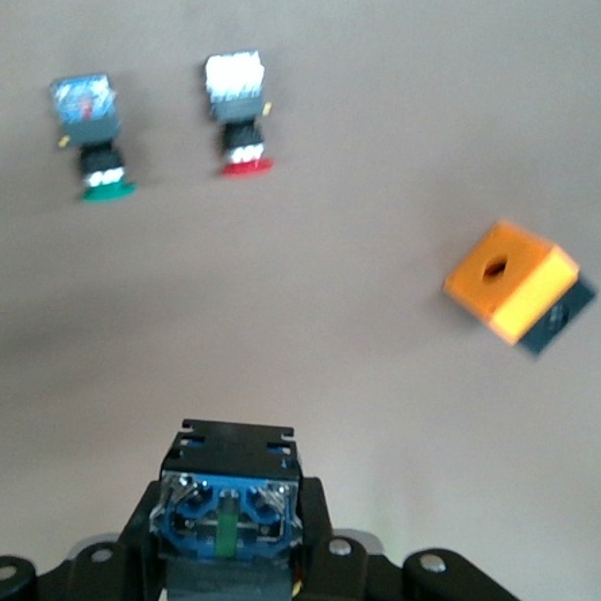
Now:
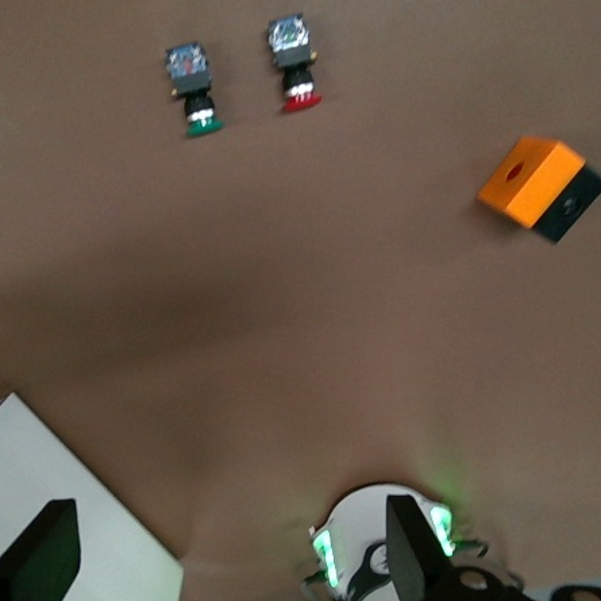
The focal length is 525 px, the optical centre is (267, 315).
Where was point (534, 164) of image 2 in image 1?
[522, 267]
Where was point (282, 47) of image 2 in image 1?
[226, 97]
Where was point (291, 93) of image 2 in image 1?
[233, 155]
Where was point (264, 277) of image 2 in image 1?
[182, 374]
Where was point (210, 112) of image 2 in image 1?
[117, 173]
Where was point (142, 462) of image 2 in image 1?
hidden
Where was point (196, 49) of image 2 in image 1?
[100, 83]
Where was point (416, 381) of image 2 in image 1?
[356, 479]
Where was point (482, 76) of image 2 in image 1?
[465, 148]
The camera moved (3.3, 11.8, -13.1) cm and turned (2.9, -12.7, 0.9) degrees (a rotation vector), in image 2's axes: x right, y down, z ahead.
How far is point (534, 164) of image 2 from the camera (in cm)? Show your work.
In image 1: (522, 267)
Lens distortion: small
With the camera's turn undone = (522, 267) rotated by (-2.9, 12.7, -0.9) degrees = (684, 283)
Parallax in x = 684 - 534 = 150 px
Pixels from centre = 684 - 267 = 417 px
Depth = (focal length * move right - pixels from centre * move ahead) / parallax = (525 * 3.3 - 417 * (-13.1)) / 150 = (1732.5 - (-5462.7)) / 150 = 7195.2 / 150 = 48.0 cm
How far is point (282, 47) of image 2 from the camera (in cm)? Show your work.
In image 1: (226, 97)
Lens distortion: small
With the camera's turn undone = (226, 97) rotated by (-2.9, 12.7, -0.9) degrees = (339, 126)
Parallax in y = 126 - 47 = 79 px
Pixels from centre = 126 - 315 = -189 px
Depth = (focal length * move down - pixels from centre * move ahead) / parallax = (525 * 11.8 - (-189) * (-13.1)) / 79 = (6195 - 2475.9) / 79 = 3719.1 / 79 = 47.1 cm
